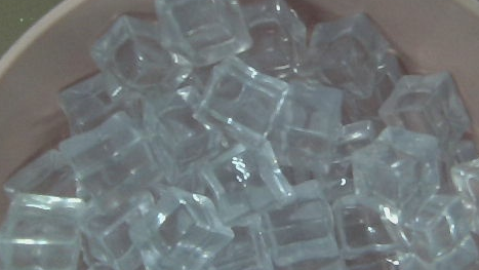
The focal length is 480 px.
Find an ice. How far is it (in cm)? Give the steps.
Location: (200, 16)
Endpoints: (161, 38), (239, 5)
Size in the image = √((239 - 161)² + (38 - 5)²) = 85 px
Physical size ≈ 2.7 cm
Distance from the camera = focal length × physical size / size in the image = 480 × 2.7 / 85 = 15.2 cm
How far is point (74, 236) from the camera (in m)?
0.155
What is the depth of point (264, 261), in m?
0.170
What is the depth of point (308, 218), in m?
0.169
